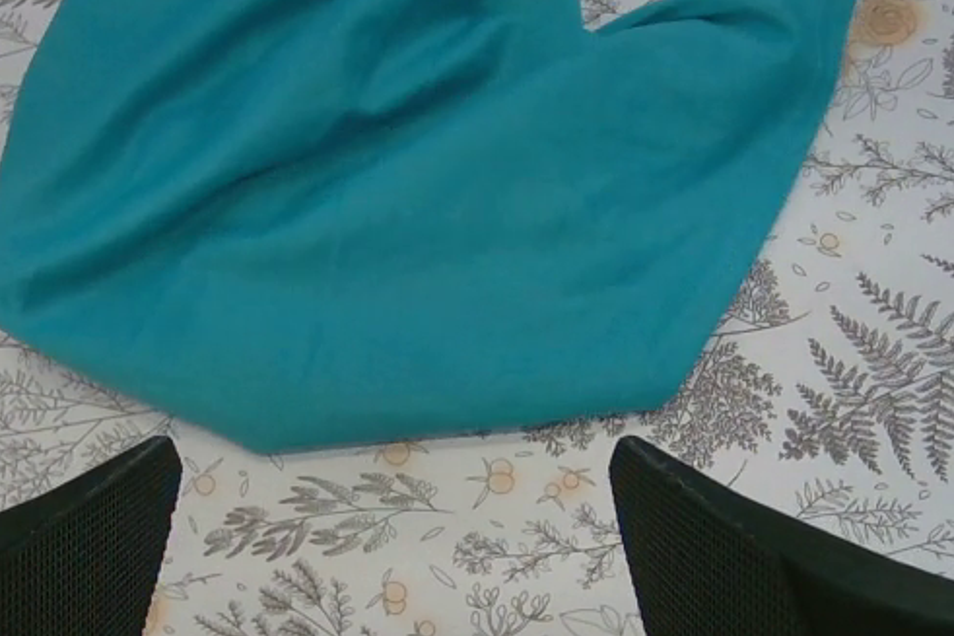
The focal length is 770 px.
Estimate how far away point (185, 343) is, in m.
0.352
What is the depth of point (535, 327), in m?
0.341
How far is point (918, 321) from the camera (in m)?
0.326
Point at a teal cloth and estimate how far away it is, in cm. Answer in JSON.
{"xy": [335, 187], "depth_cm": 36.3}
